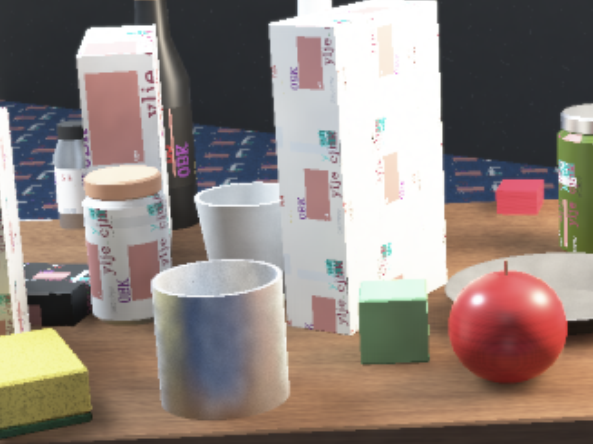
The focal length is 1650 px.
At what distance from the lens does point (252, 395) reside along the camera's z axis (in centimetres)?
107.0

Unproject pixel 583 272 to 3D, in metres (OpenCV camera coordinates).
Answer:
(0.227, 0.040, 1.291)

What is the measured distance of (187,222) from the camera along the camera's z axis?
1550 millimetres

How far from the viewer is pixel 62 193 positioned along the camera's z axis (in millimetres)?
1564

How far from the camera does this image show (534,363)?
1.070 m

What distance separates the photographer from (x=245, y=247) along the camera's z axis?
4.200 feet

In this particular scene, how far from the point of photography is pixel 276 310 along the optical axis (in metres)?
1.075

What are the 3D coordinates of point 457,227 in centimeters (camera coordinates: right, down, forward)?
(14.7, 0.5, 149.6)

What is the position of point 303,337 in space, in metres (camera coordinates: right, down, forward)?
(0.006, 0.086, 1.219)

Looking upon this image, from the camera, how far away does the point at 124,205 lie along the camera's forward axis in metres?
1.246

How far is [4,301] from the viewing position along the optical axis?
1.173 m

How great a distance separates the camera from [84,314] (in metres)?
1.296
